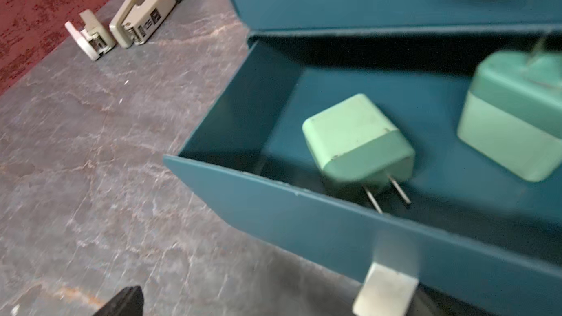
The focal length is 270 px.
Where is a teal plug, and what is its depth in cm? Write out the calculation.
Position in the image: (360, 149)
Edges: (324, 177), (405, 138)
Apparent span = sqrt((405 - 324)**2 + (177 - 138)**2) = 90 px
Real span ~ 4.2 cm
Distance from the camera = focal length * real span / apparent span = 270 * 4.2 / 90 = 12.6 cm
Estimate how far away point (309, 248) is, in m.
0.126
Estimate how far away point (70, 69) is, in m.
0.374
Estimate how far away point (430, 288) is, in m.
0.095
